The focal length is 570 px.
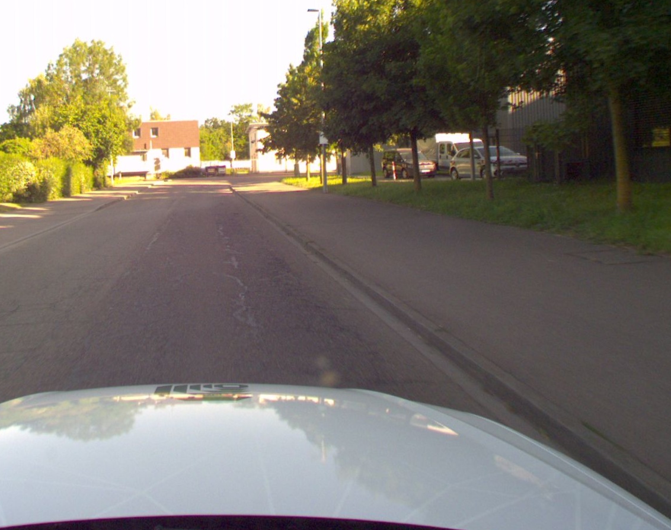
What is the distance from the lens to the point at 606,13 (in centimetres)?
1040

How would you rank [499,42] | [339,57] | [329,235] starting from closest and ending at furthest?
1. [499,42]
2. [329,235]
3. [339,57]

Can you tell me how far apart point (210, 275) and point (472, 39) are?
20.5 ft

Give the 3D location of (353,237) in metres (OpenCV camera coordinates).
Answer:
(0.25, -0.55, 11.66)

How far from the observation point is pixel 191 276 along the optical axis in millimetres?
8120

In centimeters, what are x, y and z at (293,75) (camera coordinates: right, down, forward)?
(-256, -1112, 3364)

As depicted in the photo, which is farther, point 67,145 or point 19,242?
point 67,145

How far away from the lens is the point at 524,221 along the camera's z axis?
12295mm

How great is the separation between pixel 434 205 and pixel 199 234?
6.77 m

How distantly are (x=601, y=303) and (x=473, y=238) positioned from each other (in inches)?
182

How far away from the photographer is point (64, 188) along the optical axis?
1184 inches

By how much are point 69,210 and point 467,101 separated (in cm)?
1574

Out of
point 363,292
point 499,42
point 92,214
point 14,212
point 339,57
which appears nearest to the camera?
point 363,292

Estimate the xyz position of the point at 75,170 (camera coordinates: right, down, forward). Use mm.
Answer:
(-15877, -5460, 32354)

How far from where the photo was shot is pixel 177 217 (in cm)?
1798

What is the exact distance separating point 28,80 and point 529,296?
66.4 meters

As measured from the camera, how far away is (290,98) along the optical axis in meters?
33.8

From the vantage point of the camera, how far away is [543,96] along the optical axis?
1241 cm

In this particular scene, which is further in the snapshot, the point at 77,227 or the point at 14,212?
the point at 14,212

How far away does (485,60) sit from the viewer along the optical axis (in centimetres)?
1184

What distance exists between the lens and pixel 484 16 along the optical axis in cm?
991

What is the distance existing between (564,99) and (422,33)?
468cm
